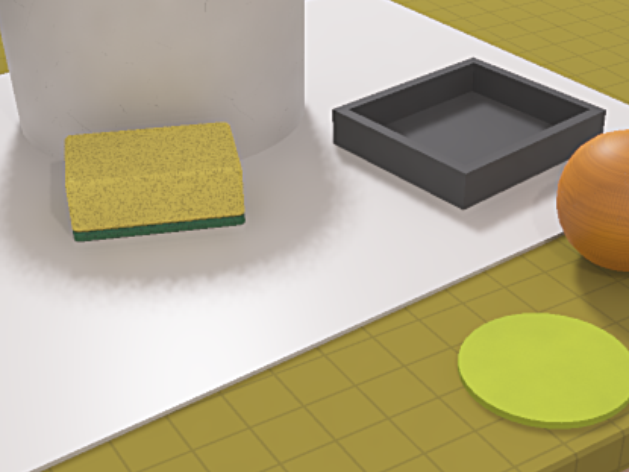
Looking at this photo, what's the depth of the sponge at (153, 181)? Use metres. Leave out the unit. Answer: 0.627
Next, the distance between the pot at (153, 37) and the tray at (466, 131). Use metres. Leave out the unit. Answer: 0.217
Seen from the camera, which is farther off, the coaster at (547, 371) or the tray at (466, 131)? Answer: tray
What's the 3D distance the coaster at (547, 371) to the sponge at (153, 181)? Use metres. Leave out the unit. Answer: 0.243
As seen in the photo, which lies farther from the camera: the pot at (153, 37) or the spot at pixel (625, 405)? Answer: pot at (153, 37)
Give the depth of the spot at pixel (487, 82) relative to the camera. Use metres. Leave out the unit. Answer: 0.789
